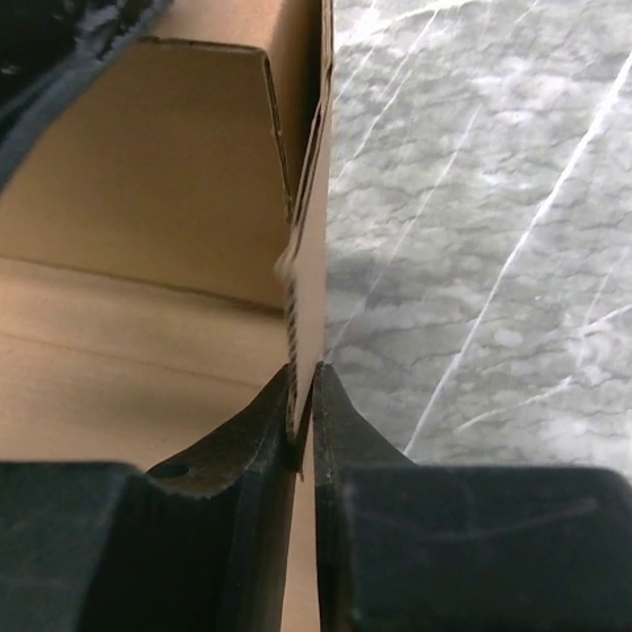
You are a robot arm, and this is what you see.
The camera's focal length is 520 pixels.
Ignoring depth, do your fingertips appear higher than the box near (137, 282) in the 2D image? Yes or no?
No.
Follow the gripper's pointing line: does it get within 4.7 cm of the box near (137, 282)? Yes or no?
no
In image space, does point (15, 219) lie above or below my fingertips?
Point (15, 219) appears above the fingertips in the image.
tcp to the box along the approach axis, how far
6 cm more.
